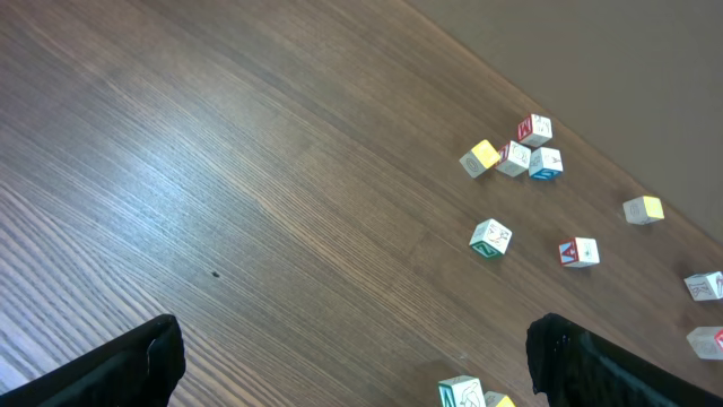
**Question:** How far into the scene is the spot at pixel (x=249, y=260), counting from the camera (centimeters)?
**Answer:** 35.3 centimeters

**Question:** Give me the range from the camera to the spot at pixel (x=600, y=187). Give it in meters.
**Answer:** 0.518 meters

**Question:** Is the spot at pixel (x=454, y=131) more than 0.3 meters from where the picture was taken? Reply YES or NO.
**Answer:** YES

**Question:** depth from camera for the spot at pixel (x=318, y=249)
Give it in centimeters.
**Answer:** 37.5 centimeters

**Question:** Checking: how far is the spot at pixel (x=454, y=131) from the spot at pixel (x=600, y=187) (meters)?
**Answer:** 0.233 meters

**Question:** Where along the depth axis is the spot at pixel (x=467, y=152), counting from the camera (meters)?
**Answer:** 0.472 meters

